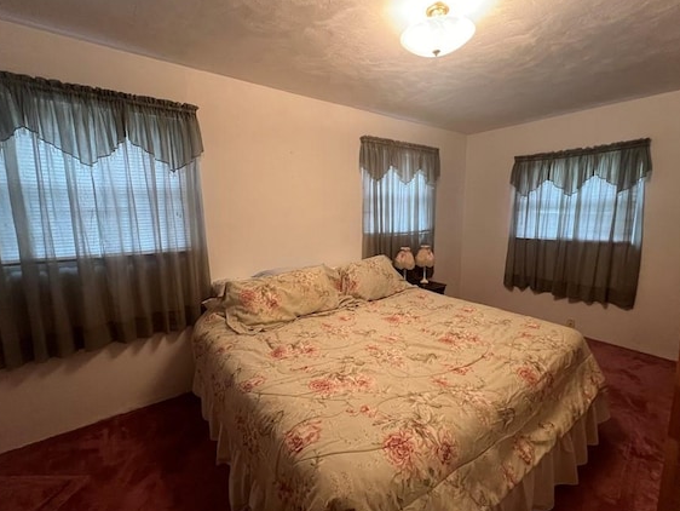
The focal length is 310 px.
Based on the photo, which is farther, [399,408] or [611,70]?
[611,70]

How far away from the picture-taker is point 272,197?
2562 millimetres

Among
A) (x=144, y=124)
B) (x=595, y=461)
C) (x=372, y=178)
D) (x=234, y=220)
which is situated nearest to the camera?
(x=595, y=461)

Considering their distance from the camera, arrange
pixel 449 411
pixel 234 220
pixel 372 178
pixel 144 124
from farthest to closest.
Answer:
1. pixel 372 178
2. pixel 234 220
3. pixel 144 124
4. pixel 449 411

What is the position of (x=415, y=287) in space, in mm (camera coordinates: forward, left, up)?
(2808, -693, -293)

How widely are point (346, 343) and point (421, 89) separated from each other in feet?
6.78

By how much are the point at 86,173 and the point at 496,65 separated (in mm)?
2645

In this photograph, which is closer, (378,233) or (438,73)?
(438,73)

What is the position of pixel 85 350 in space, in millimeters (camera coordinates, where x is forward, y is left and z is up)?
(1931, 1539, -576)

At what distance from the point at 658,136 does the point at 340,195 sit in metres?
2.76

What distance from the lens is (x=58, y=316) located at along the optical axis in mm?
1802

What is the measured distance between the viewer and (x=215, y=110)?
89.0 inches

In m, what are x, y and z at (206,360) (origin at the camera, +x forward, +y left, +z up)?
(1.79, 0.76, -0.60)

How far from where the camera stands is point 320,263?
2.89 metres

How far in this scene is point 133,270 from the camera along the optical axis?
2.02 metres

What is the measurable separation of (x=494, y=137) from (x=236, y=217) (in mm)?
3151

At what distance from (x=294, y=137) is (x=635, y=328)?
11.7 feet

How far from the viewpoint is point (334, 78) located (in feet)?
7.50

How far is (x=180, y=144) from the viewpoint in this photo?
2085mm

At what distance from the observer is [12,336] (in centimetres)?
170

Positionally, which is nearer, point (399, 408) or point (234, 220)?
point (399, 408)

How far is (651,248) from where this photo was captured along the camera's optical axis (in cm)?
266

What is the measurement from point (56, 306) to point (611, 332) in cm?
442
